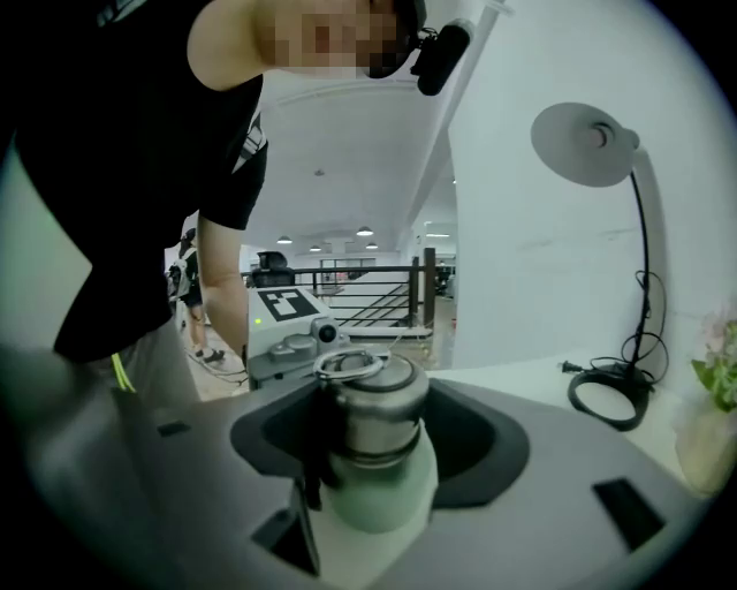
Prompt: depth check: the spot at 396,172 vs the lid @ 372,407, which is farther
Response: the spot at 396,172

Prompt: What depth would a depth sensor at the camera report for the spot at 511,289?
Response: 60.2 centimetres

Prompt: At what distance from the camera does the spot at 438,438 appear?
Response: 8.4 centimetres

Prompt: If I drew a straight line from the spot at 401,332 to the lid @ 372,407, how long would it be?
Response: 222.7 centimetres

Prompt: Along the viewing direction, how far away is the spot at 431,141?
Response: 128.6 centimetres

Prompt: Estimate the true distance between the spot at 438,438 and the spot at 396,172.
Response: 359.6 centimetres

